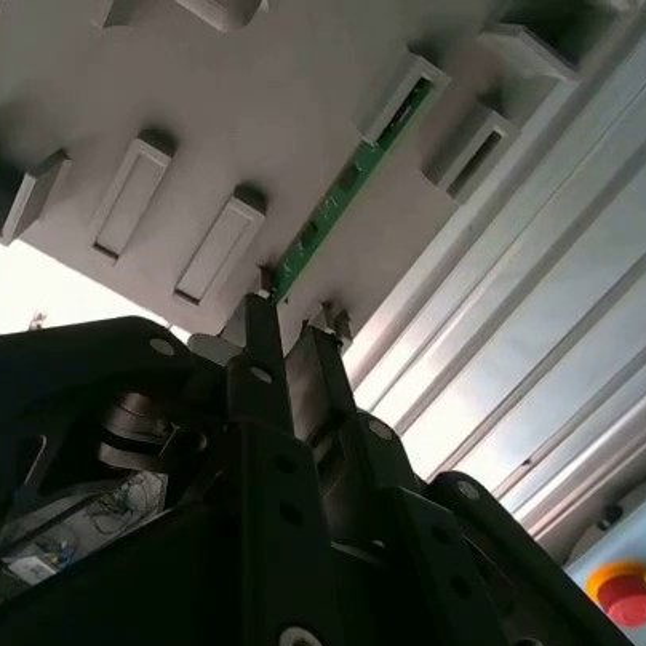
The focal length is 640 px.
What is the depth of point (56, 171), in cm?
27.8
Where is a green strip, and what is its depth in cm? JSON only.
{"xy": [366, 155], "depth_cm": 25.9}
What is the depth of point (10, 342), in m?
0.10
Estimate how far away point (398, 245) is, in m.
0.29
